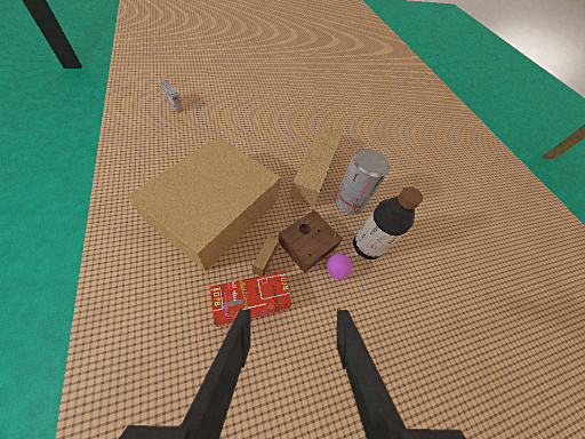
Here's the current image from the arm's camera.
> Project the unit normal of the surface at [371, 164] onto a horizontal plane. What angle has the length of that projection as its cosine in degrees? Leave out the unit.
90
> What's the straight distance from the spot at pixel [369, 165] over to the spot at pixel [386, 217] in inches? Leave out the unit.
4
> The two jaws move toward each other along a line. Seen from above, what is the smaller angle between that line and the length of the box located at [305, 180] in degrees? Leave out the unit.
71
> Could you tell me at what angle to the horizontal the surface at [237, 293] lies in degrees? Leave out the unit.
0
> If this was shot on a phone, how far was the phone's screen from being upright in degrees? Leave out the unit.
57
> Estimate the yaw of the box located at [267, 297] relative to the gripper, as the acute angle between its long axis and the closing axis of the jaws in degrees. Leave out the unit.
16
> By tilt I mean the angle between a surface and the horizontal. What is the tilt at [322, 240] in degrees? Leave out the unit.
0
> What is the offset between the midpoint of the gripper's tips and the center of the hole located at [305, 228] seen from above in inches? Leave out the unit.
8
